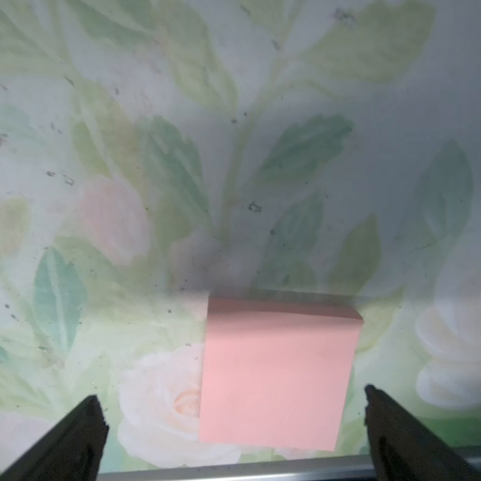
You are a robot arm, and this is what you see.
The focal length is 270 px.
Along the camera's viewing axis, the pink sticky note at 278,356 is 0.137 m out.
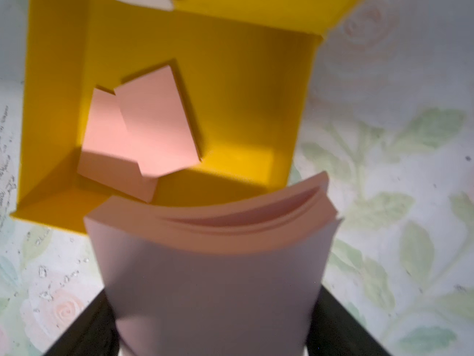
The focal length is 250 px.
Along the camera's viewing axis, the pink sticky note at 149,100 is 0.215 m out.
